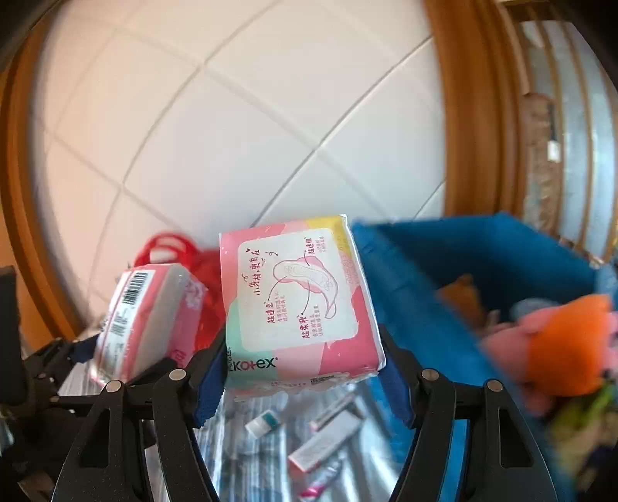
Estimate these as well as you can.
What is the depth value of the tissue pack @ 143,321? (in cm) 14.1 cm
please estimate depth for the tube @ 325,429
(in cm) 33.1 cm
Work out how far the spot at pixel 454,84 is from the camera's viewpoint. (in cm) 47.4 cm
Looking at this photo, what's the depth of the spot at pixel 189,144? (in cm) 54.6 cm
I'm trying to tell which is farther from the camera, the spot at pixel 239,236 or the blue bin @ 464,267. the blue bin @ 464,267
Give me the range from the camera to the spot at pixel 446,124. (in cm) 57.3 cm
